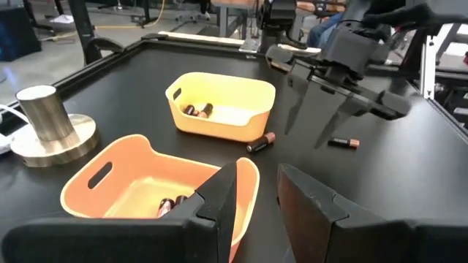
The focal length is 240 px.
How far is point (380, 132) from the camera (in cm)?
41.9
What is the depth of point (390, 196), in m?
0.300
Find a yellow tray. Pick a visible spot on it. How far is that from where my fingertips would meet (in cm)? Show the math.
Where the fingertips would meet: pixel (258, 175), depth ≈ 11.0 cm
Yellow tray: pixel (241, 96), depth ≈ 42.5 cm
Forward = object depth - fingertip depth = 42.5 - 11.0 = 31.5 cm
Right of the fingertips ≈ 0.0 cm
Down from the fingertips ≈ -8.8 cm
Total distance = sqrt(forward^2 + right^2 + down^2) = sqrt(31.5^2 + 0.0^2 + (-8.8)^2) = 32.7 cm
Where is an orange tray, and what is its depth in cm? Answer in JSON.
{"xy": [150, 176], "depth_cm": 29.0}
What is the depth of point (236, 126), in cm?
34.5
